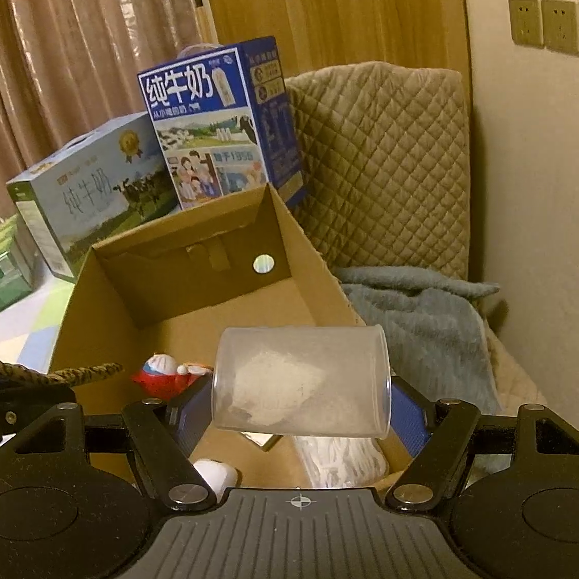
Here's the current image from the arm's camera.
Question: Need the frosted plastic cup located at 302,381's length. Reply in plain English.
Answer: Measured end to end, the frosted plastic cup located at 302,381 is approximately 2.5 in.

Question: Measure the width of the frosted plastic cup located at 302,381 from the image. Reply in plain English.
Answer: A grasp on the frosted plastic cup located at 302,381 requires a jaw opening of about 1.6 in.

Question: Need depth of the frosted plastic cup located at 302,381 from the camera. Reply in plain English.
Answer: The camera sees the frosted plastic cup located at 302,381 at a depth of 5.2 in.

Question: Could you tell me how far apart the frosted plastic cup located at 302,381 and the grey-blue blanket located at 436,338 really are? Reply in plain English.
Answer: The vector from the frosted plastic cup located at 302,381 to the grey-blue blanket located at 436,338 has a length of 22.7 in.

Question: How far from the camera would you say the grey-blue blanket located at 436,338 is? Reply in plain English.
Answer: From the viewpoint of this photo, the grey-blue blanket located at 436,338 is 25.7 in away.

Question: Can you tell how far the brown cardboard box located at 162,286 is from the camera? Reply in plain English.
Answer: The distance from the camera to the brown cardboard box located at 162,286 is 16.9 in.

